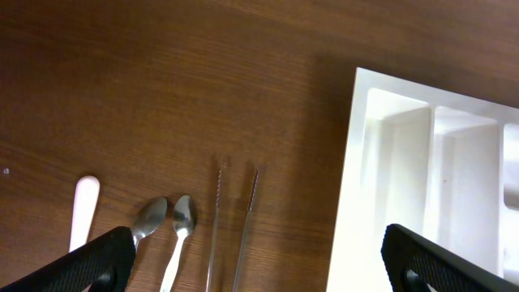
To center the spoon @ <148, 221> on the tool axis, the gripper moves 4.4in to the left and 4.4in down.
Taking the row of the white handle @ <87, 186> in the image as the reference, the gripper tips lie below it.
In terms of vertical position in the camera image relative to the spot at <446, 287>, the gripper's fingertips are further up.
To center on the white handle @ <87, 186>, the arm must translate left.
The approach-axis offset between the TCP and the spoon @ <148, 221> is 5.3in.
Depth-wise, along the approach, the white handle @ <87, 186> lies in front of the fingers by 6.1in.
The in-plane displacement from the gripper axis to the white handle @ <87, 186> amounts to 7.1in to the left and 3.3in down.
